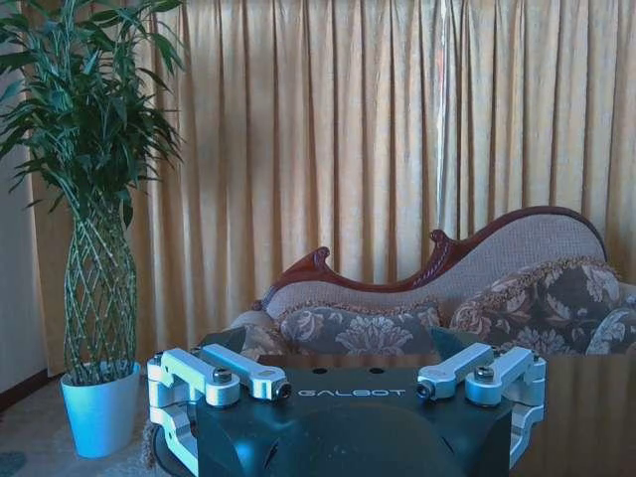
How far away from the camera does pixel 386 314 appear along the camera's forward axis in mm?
1693

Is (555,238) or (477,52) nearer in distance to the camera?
(555,238)

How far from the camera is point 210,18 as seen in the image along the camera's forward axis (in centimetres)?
234.1

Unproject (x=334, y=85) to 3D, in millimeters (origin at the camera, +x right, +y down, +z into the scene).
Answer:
(90, -957, 2362)

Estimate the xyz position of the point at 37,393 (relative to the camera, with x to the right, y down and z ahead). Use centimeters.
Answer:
(-171.7, 90.7, 236.4)

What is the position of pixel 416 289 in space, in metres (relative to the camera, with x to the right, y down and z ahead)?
(0.467, 0.219, 1.880)

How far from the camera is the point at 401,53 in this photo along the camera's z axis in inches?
91.86

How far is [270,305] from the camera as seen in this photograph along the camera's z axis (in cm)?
186.4

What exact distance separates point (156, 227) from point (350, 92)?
145.2cm

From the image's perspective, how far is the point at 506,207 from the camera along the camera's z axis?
241.8cm

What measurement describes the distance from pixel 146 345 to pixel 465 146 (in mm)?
2370

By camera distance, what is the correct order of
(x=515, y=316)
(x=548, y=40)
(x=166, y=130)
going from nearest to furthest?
(x=515, y=316) → (x=166, y=130) → (x=548, y=40)

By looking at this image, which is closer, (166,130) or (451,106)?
(166,130)

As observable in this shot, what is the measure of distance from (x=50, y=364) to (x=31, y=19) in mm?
2089

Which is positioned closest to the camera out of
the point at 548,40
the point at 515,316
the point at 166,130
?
the point at 515,316

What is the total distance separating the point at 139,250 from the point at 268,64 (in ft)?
4.62

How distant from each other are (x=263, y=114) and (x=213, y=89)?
13.50 inches

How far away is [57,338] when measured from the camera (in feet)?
8.09

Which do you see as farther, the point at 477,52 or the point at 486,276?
the point at 477,52

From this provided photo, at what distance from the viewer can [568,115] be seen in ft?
7.78

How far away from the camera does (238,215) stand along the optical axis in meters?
2.46

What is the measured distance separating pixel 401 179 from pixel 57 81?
5.844 ft

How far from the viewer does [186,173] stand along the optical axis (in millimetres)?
2425
